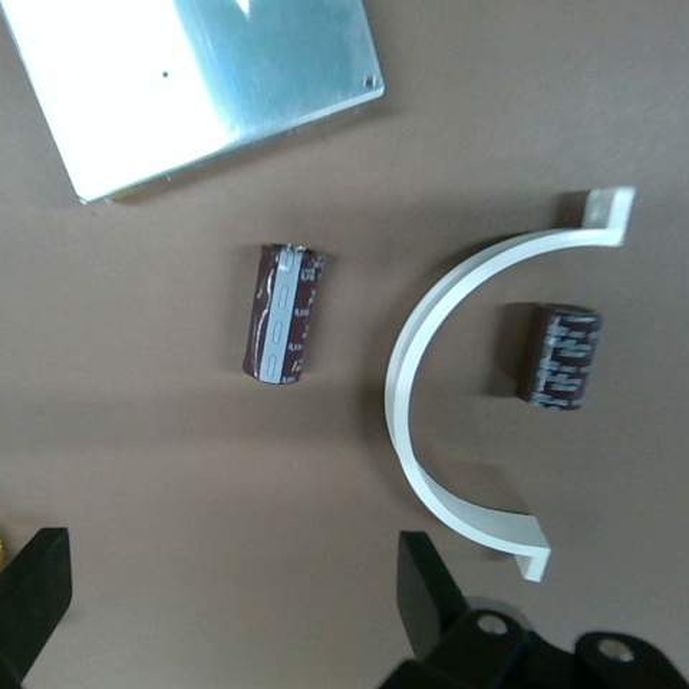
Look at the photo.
Input: When the gripper slides sideways to push the white curved bracket, which side of the gripper leads, right or left, from the camera's view?
Output: Right.
Input: Which side of the white curved bracket is its near side to the gripper, right or left, as the camera sees it?
Output: Left.
Input: Is the strip of image to the left of the silver metal plate near (184, 79) narrower than the strip to its right?
Output: Yes.
Input: To centre the silver metal plate near (184, 79), which direction would be counterproductive to pan, right or left?
Output: Right.
